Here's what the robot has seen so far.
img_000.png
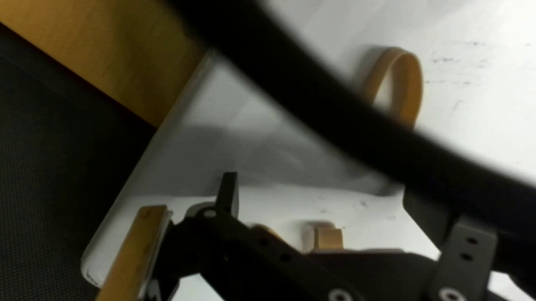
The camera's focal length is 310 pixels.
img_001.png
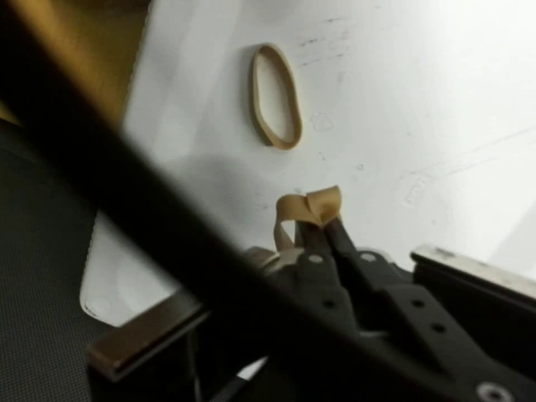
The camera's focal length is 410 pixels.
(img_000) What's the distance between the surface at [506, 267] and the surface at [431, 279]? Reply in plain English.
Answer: As the crow flies, the surface at [506, 267] to the surface at [431, 279] is 6.6 centimetres.
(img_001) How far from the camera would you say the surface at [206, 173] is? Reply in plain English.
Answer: Judging by eye, the surface at [206, 173] is 23.8 centimetres from the camera.
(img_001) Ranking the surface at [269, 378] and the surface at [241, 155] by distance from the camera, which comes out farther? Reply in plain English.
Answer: Of the surface at [269, 378] and the surface at [241, 155], the more distant from the viewpoint is the surface at [241, 155].
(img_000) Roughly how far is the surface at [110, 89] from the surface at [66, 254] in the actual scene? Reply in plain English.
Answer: In the real scene, the surface at [110, 89] and the surface at [66, 254] are separated by 16.4 centimetres, point to point.
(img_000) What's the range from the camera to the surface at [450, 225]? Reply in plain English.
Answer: The z-distance from the camera to the surface at [450, 225] is 12.5 centimetres.
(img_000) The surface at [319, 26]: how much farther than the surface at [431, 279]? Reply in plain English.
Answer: The depth of the surface at [319, 26] exceeds that of the surface at [431, 279] by 5.2 centimetres.
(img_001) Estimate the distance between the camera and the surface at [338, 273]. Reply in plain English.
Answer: In camera coordinates, the surface at [338, 273] has a depth of 12.8 centimetres.
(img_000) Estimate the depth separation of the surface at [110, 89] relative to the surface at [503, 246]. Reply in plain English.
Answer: Taking the surface at [503, 246] as the reference, the surface at [110, 89] is farther away by 19.1 centimetres.
